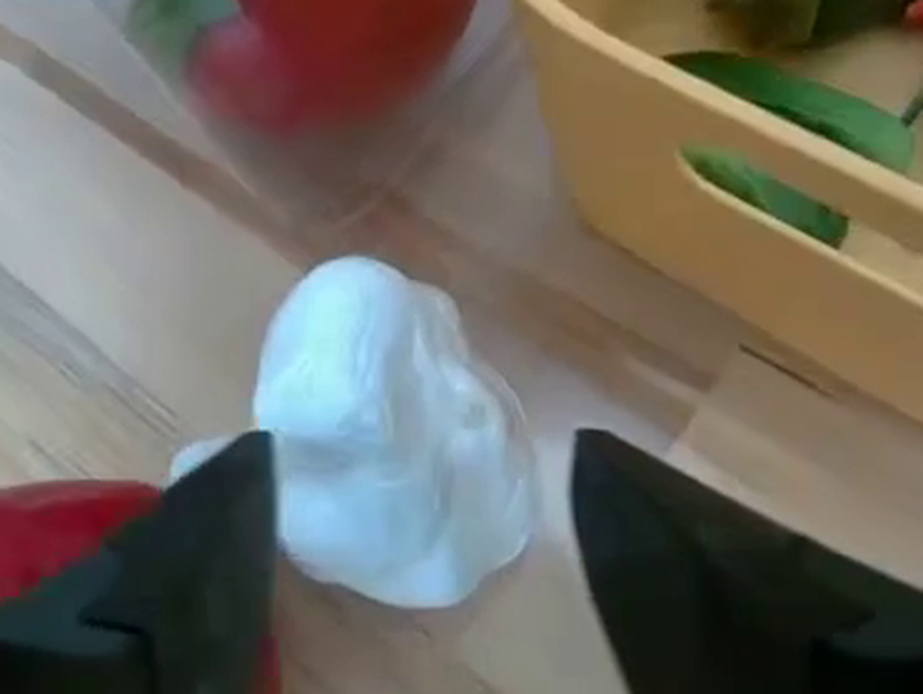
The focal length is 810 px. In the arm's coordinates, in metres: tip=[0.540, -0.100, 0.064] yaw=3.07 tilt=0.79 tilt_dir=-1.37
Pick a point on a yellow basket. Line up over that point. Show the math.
Yellow basket: pixel (717, 203)
Spot straight below the gripper: (454, 501)
Gap right in the image ≈ 0.042 m
Gap up in the image ≈ 0.037 m
Image right, in the arm's axes = (cos(yaw), sin(yaw)) = (cos(3.07), sin(3.07)) = (-0.997, 0.072)
Image up, in the arm's axes = (-sin(yaw), cos(yaw)) = (-0.072, -0.997)
Move = gap right · image right + gap up · image up = 0.042 · (-0.997, 0.072) + 0.037 · (-0.072, -0.997) = (-0.045, -0.034) m
Goal = tip + move = (0.540, -0.100) + (-0.045, -0.034) = (0.495, -0.134) m
Distance to move = √((-0.045)² + (-0.034)²) = 0.056 m
Lined up before the move (within 0.02 m)? 0.056 ≥ 0.02, so no
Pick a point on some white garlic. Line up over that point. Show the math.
White garlic: pixel (380, 418)
Spot straight below the gripper: (454, 501)
Gap right in the image ≈ -0.008 m
Gap up in the image ≈ 0.009 m
Image right, in the arm's axes = (cos(yaw), sin(yaw)) = (cos(3.07), sin(3.07)) = (-0.997, 0.072)
Image up, in the arm's axes = (-sin(yaw), cos(yaw)) = (-0.072, -0.997)
Move = gap right · image right + gap up · image up = -0.008 · (-0.997, 0.072) + 0.009 · (-0.072, -0.997) = (0.007, -0.010) m
Goal = tip + move = (0.540, -0.100) + (0.007, -0.010) = (0.547, -0.110) m
Distance to move = √(0.007² + (-0.010)²) = 0.012 m
Lined up before the move (within 0.02 m)? 0.012 < 0.02, so yes
